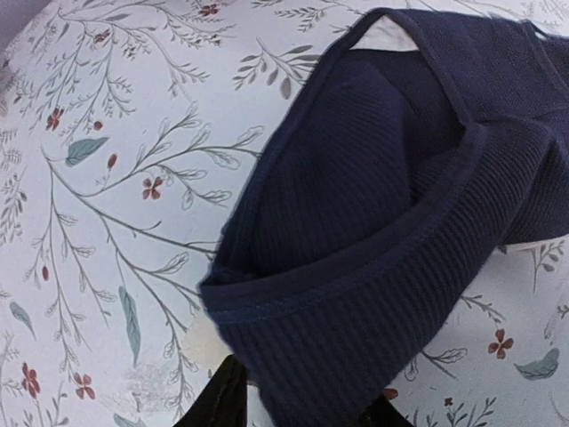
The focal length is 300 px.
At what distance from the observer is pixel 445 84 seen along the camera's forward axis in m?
0.12

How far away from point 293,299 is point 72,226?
0.13 metres

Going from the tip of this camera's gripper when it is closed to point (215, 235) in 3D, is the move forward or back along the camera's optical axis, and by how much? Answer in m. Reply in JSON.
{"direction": "forward", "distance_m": 0.027}

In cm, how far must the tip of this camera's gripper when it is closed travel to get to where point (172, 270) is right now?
6.1

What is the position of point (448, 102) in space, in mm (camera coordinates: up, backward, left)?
(52, -124, -77)

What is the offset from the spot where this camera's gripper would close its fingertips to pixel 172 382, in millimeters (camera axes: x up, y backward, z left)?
(-18, -11, 47)

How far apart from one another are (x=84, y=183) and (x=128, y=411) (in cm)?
11.5

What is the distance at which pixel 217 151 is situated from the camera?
132mm

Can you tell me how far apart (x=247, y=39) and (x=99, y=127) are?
0.10 meters

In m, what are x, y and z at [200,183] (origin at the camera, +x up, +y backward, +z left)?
(0.012, -0.128, 0.037)

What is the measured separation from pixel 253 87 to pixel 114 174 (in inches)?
3.25

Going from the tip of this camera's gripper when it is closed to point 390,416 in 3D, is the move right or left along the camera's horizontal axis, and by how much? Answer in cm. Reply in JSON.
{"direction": "right", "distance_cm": 2.3}

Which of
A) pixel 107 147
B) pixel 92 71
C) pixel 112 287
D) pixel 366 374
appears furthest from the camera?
pixel 92 71

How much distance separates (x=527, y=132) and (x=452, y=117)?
4.7cm

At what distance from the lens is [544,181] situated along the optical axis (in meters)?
0.08

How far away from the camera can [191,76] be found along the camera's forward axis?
14.8cm

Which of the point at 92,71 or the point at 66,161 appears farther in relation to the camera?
the point at 92,71

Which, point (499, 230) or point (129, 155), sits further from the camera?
point (129, 155)

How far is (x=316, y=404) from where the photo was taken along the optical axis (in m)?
0.06

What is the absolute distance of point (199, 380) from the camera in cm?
10.4

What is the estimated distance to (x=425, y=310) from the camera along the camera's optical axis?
0.211 ft

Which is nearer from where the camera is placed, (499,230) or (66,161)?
(499,230)

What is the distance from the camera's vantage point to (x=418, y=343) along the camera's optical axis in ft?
0.21

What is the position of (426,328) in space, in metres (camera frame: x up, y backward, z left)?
(-0.029, -0.065, -0.034)

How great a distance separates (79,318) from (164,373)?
5.2 centimetres

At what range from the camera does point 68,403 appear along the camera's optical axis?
0.10m

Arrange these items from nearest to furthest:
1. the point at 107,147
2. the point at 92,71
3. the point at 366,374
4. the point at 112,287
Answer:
the point at 366,374 → the point at 112,287 → the point at 107,147 → the point at 92,71
